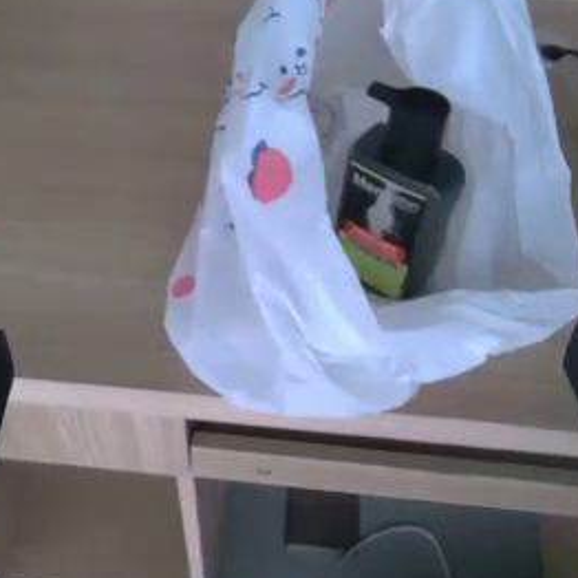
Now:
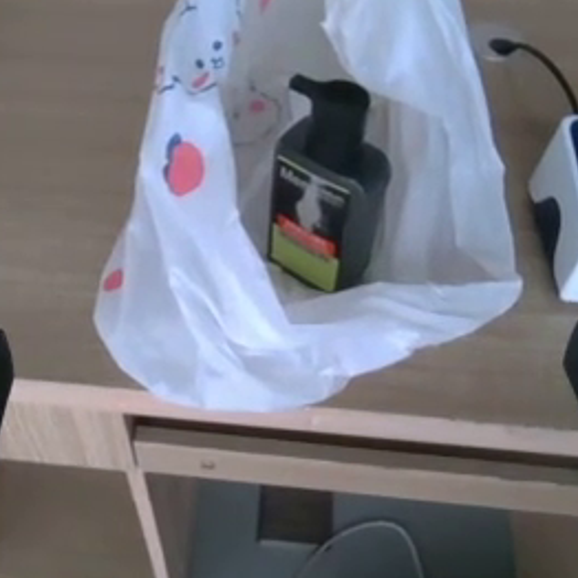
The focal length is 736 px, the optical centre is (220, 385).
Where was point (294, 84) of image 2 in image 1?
[372, 91]
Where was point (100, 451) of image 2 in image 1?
[155, 456]
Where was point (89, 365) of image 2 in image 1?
[159, 370]
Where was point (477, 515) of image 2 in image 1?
[505, 520]
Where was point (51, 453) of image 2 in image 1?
[106, 458]
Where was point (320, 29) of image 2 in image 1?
[378, 35]
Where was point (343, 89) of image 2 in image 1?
[421, 96]
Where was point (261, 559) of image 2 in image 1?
[288, 564]
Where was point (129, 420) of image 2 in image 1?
[189, 425]
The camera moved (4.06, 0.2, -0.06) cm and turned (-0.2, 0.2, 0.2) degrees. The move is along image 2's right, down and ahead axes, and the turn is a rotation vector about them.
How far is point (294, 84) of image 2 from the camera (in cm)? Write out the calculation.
Match in image 1: (372, 91)
Lens distortion: small
With the camera's turn undone = (372, 91) rotated by (0.2, -0.2, -0.2) degrees = (369, 88)
Parallax in x = 369 - 294 = 75 px
Pixels from centre = 369 - 220 = 149 px
Depth = (focal length * move right - pixels from centre * move ahead) / parallax = (736 * 4.06 - 149 * (-0.06)) / 75 = (2988.16 - (-8.94)) / 75 = 2997.1 / 75 = 40.0 cm
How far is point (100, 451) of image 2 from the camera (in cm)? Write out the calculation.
Match in image 1: (155, 456)
Lens distortion: small
With the camera's turn undone = (155, 456) rotated by (0.2, -0.2, -0.2) degrees = (153, 454)
Parallax in x = 153 - 100 = 53 px
Pixels from centre = 153 - 220 = -67 px
Depth = (focal length * move right - pixels from centre * move ahead) / parallax = (736 * 4.06 - (-67) * (-0.06)) / 53 = (2988.16 - 4.02) / 53 = 2984.14 / 53 = 56.3 cm
